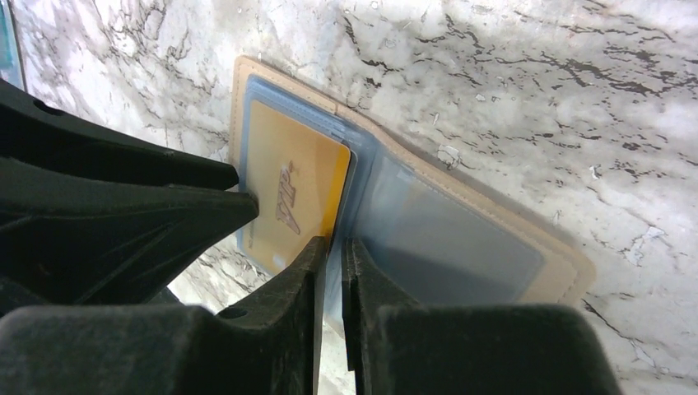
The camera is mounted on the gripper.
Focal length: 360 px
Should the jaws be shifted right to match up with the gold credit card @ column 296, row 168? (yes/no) no
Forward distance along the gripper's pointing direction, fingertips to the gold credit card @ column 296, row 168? approximately 3.1cm
